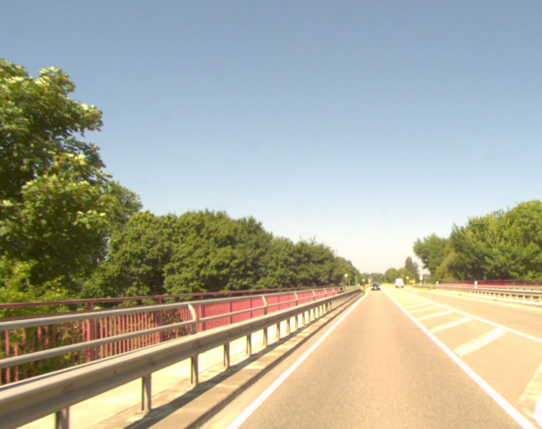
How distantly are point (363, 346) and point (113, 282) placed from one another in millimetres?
41519

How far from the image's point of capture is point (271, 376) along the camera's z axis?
802cm

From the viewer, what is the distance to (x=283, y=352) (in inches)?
398

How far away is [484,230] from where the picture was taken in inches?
2010

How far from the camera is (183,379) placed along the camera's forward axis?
762 cm

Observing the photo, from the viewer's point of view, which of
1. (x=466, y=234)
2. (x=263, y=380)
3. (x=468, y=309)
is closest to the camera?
(x=263, y=380)

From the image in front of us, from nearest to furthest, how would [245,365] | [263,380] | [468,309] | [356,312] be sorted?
[263,380] → [245,365] → [468,309] → [356,312]

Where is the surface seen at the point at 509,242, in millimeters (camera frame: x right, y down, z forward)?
(30148, 3040, 50639)

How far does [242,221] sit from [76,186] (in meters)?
46.7

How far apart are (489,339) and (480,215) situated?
151 feet

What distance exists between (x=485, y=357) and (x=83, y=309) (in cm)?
748

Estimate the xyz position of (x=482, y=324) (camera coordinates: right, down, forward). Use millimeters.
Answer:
(7395, 3758, 13915)

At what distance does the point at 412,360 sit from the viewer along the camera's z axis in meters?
8.45

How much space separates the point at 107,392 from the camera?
447cm

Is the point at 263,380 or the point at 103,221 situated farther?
the point at 103,221

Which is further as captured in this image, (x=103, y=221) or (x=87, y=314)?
(x=103, y=221)

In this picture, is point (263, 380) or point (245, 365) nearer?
point (263, 380)

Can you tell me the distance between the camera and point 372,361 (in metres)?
8.66

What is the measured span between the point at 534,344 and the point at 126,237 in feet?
153

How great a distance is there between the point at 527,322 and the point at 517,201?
209ft

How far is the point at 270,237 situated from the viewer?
5216cm

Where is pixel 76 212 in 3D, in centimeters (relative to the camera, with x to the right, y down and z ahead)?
(-347, 4, 941)

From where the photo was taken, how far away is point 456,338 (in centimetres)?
1117
